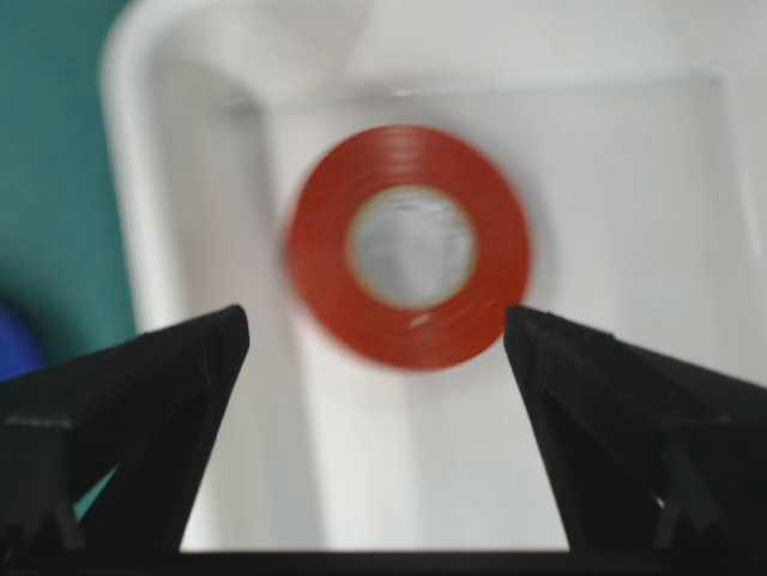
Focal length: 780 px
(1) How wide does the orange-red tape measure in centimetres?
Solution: 7.3 centimetres.
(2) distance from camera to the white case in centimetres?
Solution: 25.9 centimetres.
